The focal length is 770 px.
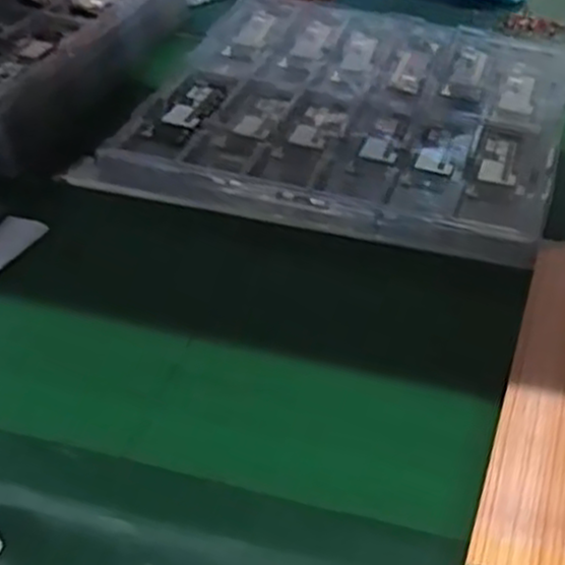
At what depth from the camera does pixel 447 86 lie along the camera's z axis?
907 mm

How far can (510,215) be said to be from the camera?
719 millimetres

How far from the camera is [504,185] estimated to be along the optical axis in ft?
2.506

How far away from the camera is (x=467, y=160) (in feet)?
2.625

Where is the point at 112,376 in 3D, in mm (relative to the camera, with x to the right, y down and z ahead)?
(-135, 76, 631)

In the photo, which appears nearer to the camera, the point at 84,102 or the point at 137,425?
the point at 137,425

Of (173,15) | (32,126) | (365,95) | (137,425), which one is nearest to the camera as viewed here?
(137,425)

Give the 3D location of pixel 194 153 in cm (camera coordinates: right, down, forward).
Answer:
(-8.7, -12.9, 80.2)

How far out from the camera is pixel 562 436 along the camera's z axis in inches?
20.49

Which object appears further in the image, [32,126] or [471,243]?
[32,126]

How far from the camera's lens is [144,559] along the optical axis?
49.3cm

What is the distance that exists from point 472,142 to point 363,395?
0.355m

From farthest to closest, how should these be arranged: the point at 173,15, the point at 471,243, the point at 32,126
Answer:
the point at 173,15, the point at 32,126, the point at 471,243

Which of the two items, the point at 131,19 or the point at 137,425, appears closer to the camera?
the point at 137,425

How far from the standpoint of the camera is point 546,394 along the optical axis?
0.548 m

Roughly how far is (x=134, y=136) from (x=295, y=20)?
0.339 metres

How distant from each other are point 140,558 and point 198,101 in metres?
0.535

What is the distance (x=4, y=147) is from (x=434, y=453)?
1.685 ft

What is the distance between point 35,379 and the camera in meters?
0.633

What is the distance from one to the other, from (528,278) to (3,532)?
449mm

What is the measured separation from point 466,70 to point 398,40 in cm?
10.3

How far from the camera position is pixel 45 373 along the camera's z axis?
63.6 cm

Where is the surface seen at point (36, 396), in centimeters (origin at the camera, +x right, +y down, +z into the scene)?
(-19.2, 9.1, 62.5)
